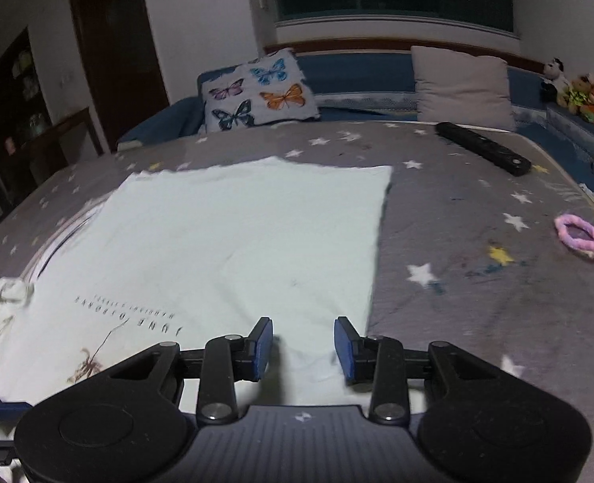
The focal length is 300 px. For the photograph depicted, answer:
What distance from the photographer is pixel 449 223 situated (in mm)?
239

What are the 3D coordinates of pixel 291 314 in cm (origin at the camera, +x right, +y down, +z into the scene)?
(-0.4, 4.6, 18.3)

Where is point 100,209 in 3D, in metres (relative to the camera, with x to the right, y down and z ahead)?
(-0.298, -0.051, 0.374)

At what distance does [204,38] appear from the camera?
5.411ft

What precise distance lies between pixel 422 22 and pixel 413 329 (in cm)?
252.7

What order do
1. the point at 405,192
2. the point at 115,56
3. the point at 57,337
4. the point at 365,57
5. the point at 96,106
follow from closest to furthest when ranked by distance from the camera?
1. the point at 57,337
2. the point at 405,192
3. the point at 365,57
4. the point at 115,56
5. the point at 96,106

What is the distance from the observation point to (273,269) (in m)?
0.219

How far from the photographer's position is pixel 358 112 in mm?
1601

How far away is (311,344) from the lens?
16.3cm

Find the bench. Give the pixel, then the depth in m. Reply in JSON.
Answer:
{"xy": [482, 296], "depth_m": 0.174}

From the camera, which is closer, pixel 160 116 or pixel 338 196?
pixel 338 196

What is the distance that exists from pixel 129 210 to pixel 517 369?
0.426m

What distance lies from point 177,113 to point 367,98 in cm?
115.4

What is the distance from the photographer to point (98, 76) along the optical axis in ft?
6.404

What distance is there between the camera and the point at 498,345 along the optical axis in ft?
0.469

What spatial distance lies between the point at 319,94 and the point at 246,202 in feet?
5.254

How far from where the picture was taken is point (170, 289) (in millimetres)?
218

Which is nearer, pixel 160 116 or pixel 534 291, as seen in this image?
pixel 534 291
